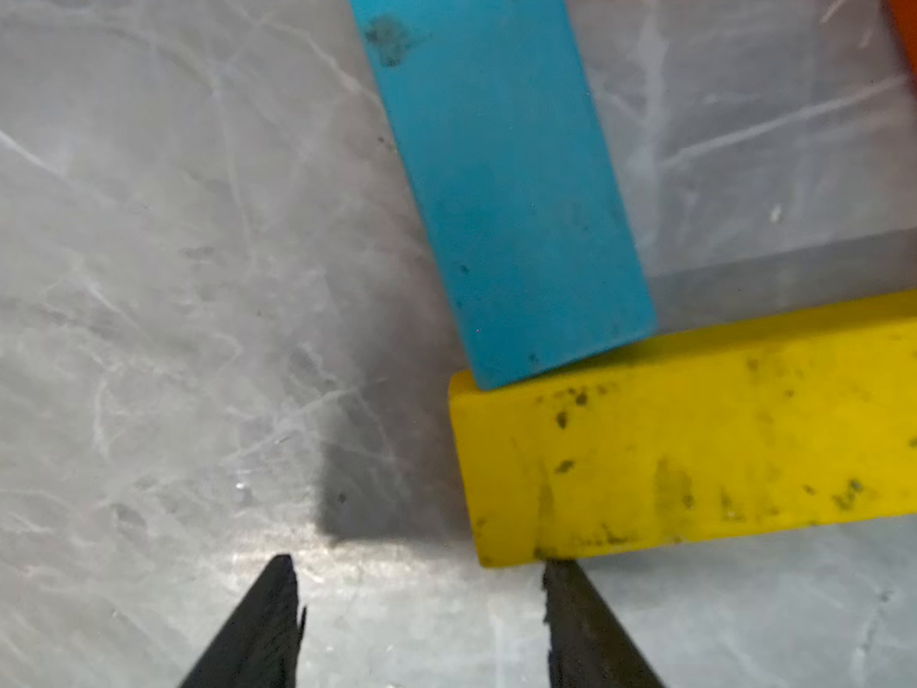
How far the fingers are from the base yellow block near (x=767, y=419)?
6.3 cm.
